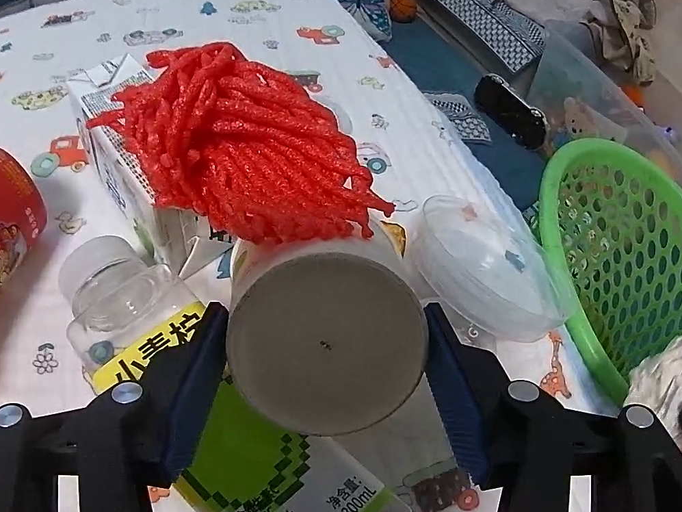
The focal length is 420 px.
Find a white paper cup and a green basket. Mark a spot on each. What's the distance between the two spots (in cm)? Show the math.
White paper cup: at (328, 331), depth ≈ 9.9 cm
Green basket: at (647, 266), depth ≈ 35.5 cm
Gap in the image plane ≈ 35.6 cm
Depth gap = 35.5 − 9.9 = 25.6 cm
Straight-line distance = √(gap in the image plane² + depth gap²) = √(35.6² + 25.6²) = 43.8 cm
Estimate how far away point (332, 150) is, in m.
0.129
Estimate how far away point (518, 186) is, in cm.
71.8
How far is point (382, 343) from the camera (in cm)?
10.0
